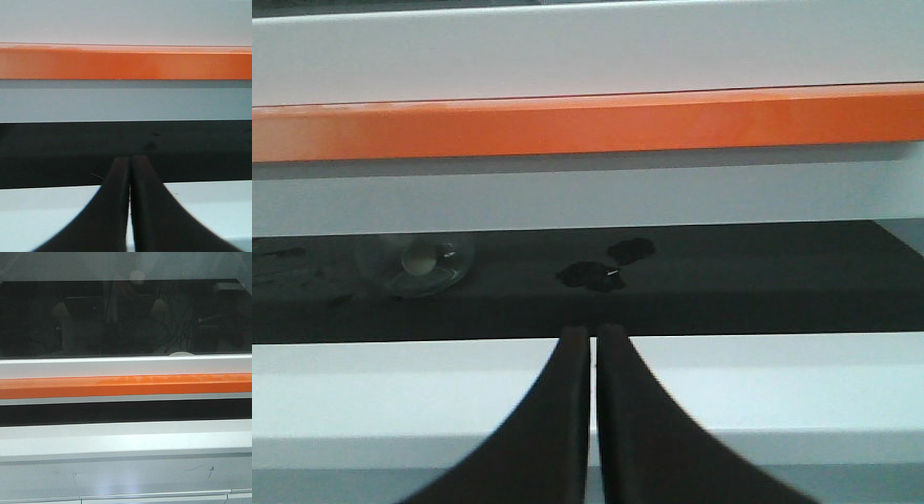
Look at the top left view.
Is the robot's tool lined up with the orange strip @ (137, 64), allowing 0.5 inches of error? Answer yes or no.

No

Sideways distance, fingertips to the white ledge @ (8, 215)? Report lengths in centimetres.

9.5 centimetres left

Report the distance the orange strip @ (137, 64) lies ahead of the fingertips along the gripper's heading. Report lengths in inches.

~3.8 inches

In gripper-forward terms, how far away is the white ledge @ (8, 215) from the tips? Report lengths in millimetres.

~79 millimetres

